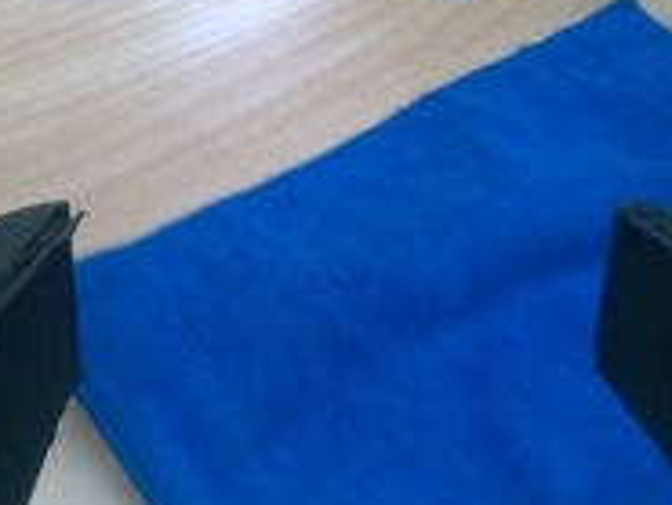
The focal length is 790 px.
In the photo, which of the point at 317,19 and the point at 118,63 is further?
the point at 317,19

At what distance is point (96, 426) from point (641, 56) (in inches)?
10.13

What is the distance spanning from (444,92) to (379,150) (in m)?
0.041

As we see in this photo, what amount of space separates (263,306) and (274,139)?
0.223 ft

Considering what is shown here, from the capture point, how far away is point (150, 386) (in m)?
0.214

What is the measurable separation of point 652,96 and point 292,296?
175mm

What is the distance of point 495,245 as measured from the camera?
26.2 centimetres

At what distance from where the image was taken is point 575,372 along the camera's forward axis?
9.52 inches

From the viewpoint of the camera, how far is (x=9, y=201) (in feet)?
0.789

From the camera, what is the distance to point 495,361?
239 mm

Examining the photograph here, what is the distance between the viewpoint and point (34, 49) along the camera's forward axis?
278 millimetres

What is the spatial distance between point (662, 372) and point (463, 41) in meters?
0.246

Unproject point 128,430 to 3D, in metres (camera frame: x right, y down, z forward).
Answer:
(-0.055, 0.047, 0.207)

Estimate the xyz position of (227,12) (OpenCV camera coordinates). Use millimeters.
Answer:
(-44, -95, 306)

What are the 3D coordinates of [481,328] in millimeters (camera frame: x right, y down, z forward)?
(43, 23, 244)

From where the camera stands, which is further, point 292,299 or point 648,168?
point 648,168

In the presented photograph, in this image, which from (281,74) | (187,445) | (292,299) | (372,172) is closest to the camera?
(187,445)

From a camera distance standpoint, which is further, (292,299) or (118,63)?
(118,63)

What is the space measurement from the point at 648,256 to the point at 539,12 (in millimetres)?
268

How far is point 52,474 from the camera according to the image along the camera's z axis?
19.9 cm

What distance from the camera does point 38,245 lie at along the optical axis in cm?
8.0

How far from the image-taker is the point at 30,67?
10.72 inches

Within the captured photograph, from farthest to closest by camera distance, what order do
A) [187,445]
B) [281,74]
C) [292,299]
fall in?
[281,74]
[292,299]
[187,445]
